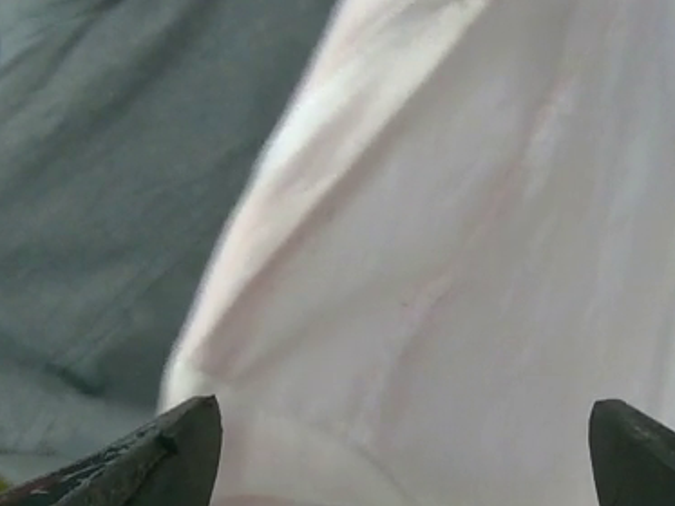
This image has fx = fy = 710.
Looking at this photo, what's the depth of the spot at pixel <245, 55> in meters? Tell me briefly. Relative to the camera, the spot at pixel <245, 55> sits at a depth of 0.315 m.
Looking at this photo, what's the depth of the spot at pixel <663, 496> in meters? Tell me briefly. Relative to the camera, the spot at pixel <663, 496> sits at a depth of 0.099 m.
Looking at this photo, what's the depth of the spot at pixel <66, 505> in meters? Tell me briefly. Relative to the camera, the spot at pixel <66, 505> sits at a depth of 0.091 m.
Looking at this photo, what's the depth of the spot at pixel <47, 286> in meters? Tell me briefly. Relative to the camera, the spot at pixel <47, 286> sits at a depth of 0.284 m.
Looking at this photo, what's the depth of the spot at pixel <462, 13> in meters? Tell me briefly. Relative to the camera, the spot at pixel <462, 13> sits at a depth of 0.218 m.
